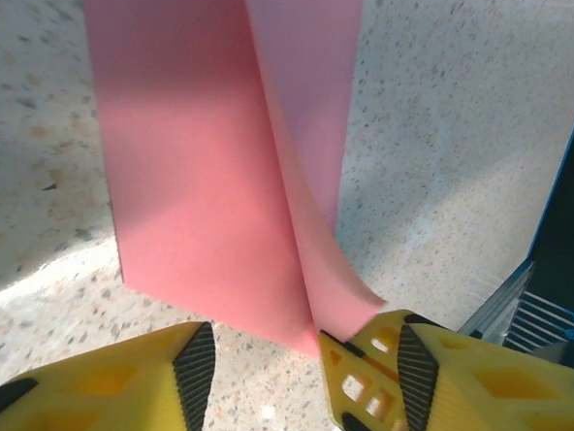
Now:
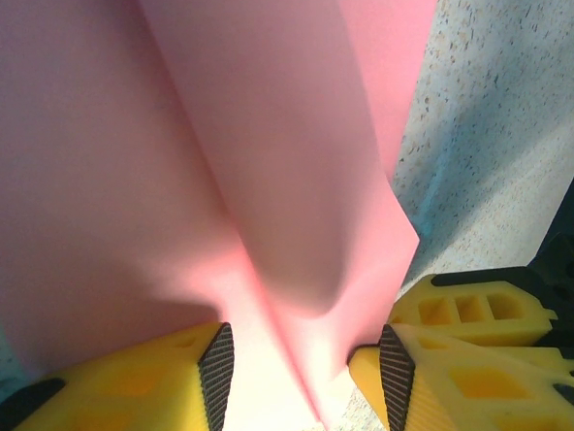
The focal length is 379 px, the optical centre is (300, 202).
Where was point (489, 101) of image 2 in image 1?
[439, 90]
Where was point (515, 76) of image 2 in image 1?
[461, 73]
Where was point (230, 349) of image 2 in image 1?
on the gripper
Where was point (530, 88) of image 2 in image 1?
[480, 85]
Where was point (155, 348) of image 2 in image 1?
on the gripper
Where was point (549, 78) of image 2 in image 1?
[498, 79]
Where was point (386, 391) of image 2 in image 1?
on the gripper
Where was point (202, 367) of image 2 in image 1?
on the gripper
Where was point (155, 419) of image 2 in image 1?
on the gripper
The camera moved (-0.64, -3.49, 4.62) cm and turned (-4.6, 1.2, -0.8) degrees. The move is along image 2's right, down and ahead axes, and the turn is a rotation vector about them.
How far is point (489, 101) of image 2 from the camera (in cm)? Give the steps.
In image 1: (439, 90)
Lens distortion: small
Corrected for the turn = (439, 90) rotated by (4.6, -1.2, 0.8) degrees = (435, 59)
Disparity in x = 435 - 489 = -54 px
Pixels from centre = 435 - 300 = 135 px
Depth = (focal length × move right - pixels from centre × move ahead) / disparity = (379 × (-0.64) - 135 × 4.62) / (-54) = (-242.56 - 623.7) / (-54) = -866.26 / (-54) = 16.0 cm
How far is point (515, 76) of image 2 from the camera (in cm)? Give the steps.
In image 1: (461, 73)
Lens distortion: small
Corrected for the turn = (461, 73) rotated by (4.6, -1.2, 0.8) degrees = (459, 42)
Disparity in x = 459 - 515 = -56 px
Pixels from centre = 459 - 300 = 159 px
Depth = (focal length × move right - pixels from centre × move ahead) / disparity = (379 × (-0.64) - 159 × 4.62) / (-56) = (-242.56 - 734.58) / (-56) = -977.14 / (-56) = 17.4 cm
